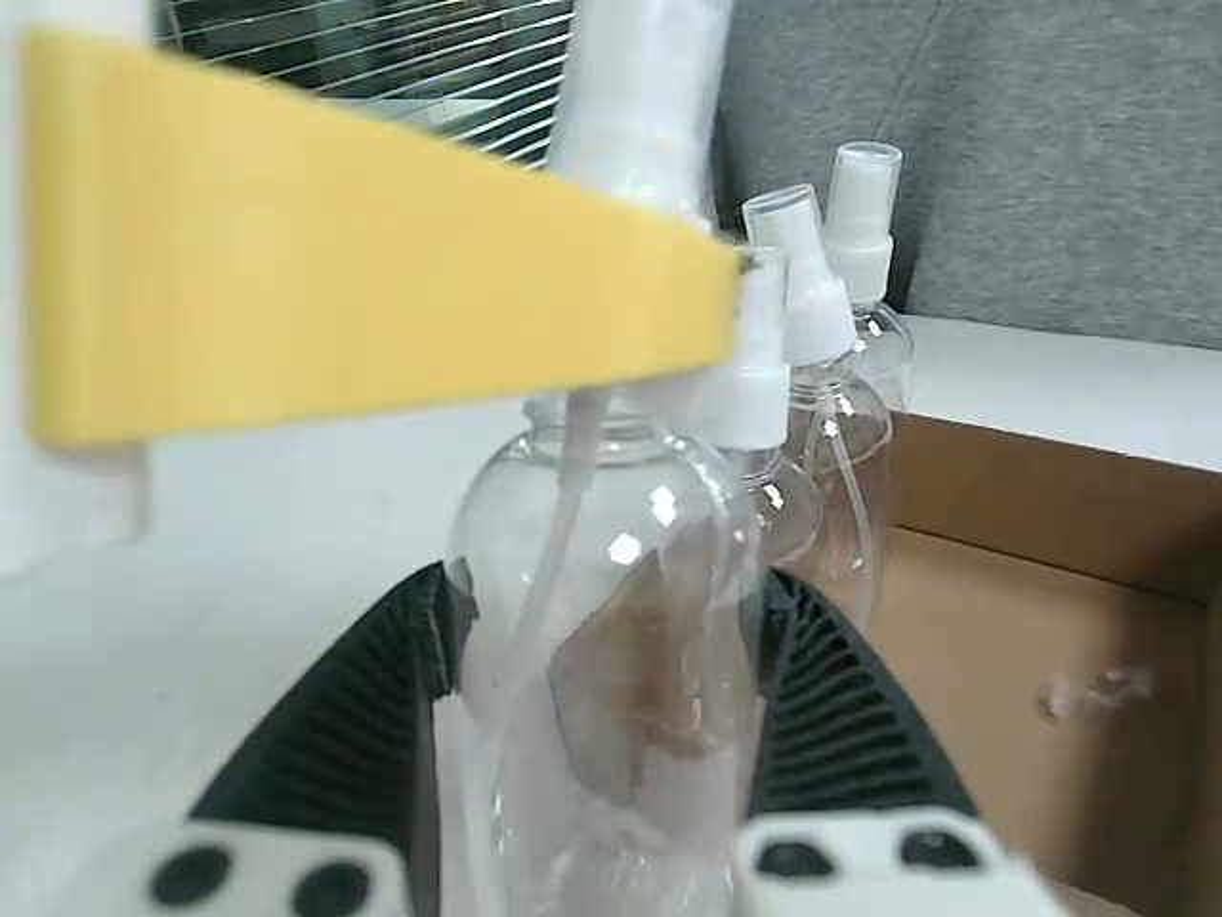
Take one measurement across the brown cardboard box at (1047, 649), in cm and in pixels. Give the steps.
True size ≈ 12.4 cm
Opposite edges: (1047, 442), (1047, 874)
Size in pixels = 874 - 442 = 432 px
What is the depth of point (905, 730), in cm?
9.3
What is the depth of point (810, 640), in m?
0.111
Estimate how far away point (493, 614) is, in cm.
11.9
